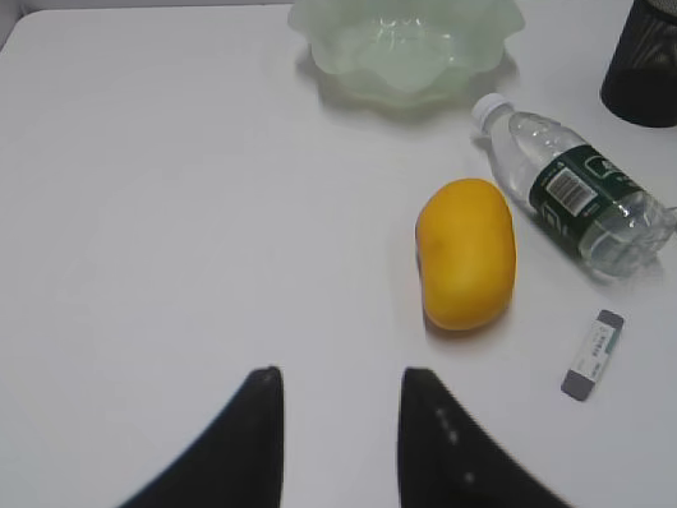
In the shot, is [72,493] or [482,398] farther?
[482,398]

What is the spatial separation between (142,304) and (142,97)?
0.776ft

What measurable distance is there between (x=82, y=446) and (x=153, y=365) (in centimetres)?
6.1

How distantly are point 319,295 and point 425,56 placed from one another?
297mm

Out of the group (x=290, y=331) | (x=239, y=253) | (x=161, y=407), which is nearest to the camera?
(x=161, y=407)

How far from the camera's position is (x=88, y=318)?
41.9cm

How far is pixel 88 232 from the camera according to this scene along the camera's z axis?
18.41 inches

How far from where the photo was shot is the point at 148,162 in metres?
0.518

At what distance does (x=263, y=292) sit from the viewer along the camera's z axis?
43.3 cm

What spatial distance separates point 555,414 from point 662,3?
1.212 ft

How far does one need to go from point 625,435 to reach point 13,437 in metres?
0.354

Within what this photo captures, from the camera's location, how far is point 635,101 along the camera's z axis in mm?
537

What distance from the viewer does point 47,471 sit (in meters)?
0.353

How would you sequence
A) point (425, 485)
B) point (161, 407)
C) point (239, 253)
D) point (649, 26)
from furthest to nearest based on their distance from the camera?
point (649, 26) > point (239, 253) > point (161, 407) > point (425, 485)

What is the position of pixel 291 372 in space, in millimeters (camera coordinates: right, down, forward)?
(-29, 74, 394)

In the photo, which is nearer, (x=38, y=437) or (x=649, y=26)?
(x=38, y=437)

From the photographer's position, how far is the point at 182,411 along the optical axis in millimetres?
377

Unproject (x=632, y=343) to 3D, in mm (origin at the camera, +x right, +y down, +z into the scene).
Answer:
(188, 57, 409)

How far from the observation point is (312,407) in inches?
14.90

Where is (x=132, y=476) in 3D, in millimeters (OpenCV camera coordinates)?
(-115, 124, 351)

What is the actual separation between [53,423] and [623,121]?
501 millimetres

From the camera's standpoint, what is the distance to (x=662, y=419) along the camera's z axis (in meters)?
0.376

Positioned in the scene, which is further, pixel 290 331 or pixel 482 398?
pixel 290 331
